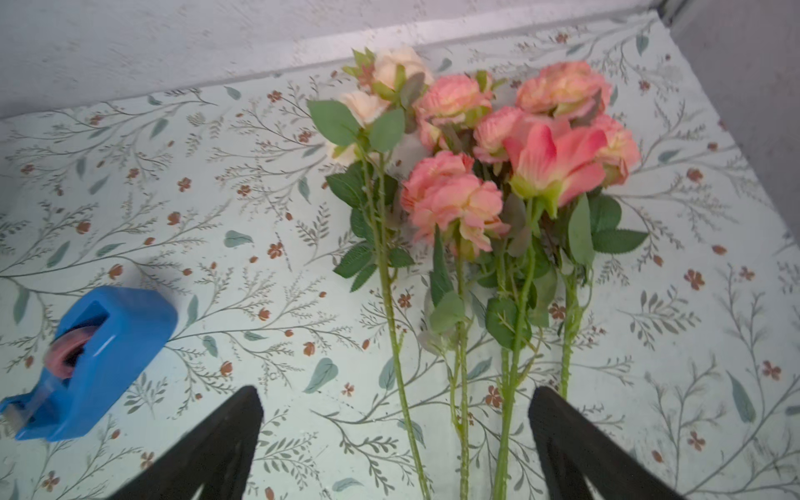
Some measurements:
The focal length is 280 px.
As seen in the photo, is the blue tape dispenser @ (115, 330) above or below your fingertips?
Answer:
The blue tape dispenser @ (115, 330) appears above the fingertips in the photo.
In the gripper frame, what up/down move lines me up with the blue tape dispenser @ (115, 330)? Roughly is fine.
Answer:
Shift 7 centimetres down.
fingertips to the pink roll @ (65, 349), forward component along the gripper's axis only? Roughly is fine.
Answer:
Looks like 10 centimetres.
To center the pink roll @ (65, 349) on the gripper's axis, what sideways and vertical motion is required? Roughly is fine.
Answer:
Go 26 centimetres left and 8 centimetres down.
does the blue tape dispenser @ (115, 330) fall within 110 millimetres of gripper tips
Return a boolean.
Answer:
False
